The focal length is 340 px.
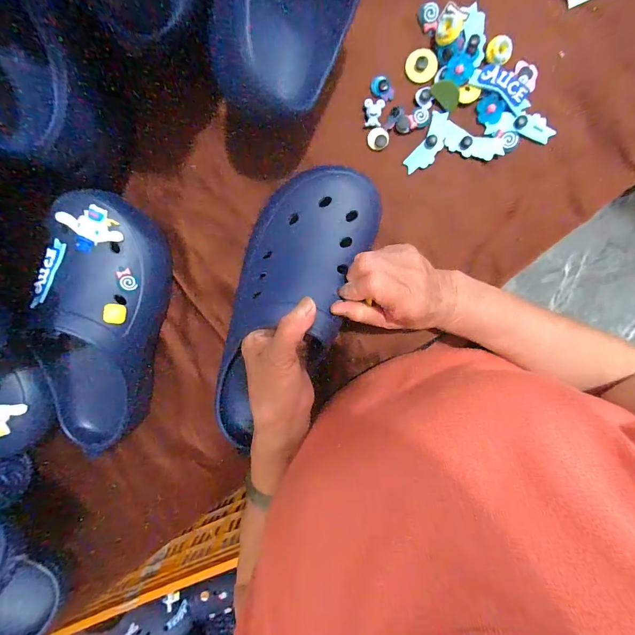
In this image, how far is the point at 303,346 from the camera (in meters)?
0.313

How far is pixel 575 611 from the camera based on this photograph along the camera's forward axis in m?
0.136

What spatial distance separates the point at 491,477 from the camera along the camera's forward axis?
180mm

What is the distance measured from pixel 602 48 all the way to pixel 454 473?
1.362 ft

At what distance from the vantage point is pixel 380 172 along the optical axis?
0.345m

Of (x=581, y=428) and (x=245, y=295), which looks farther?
(x=245, y=295)

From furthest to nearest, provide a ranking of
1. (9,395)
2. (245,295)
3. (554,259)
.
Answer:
(554,259) > (9,395) > (245,295)

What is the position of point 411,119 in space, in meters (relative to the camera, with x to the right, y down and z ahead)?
(0.091, -0.193, 0.330)

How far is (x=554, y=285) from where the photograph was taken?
936 millimetres

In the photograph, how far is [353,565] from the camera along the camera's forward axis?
18.8 centimetres

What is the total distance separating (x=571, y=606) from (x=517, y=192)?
0.326 m

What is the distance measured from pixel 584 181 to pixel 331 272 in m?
0.265

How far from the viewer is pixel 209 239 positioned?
0.366 meters

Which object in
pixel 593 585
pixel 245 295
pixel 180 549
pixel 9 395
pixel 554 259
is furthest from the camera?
pixel 554 259

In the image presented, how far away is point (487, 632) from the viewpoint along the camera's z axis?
145mm

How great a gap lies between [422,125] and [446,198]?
0.073 meters

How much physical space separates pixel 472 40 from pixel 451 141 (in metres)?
0.092

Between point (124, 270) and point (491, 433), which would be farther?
point (124, 270)

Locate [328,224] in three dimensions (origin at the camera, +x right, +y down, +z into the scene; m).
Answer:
(0.010, -0.081, 0.297)

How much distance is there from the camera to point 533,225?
335 millimetres

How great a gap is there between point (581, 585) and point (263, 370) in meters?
0.211

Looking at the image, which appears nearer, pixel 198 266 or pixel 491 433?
pixel 491 433

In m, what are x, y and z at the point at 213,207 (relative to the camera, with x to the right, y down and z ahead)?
(-0.111, -0.118, 0.363)
